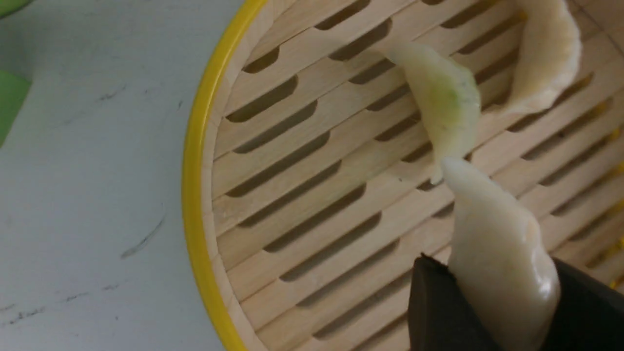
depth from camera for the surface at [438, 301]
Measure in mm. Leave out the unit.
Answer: 90
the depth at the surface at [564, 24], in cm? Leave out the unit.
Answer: 18.6
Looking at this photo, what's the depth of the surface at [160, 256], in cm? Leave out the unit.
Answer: 20.7
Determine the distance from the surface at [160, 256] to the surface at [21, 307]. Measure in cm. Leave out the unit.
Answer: 6.4
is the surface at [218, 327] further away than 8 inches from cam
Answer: No
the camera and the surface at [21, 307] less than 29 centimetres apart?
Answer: Yes
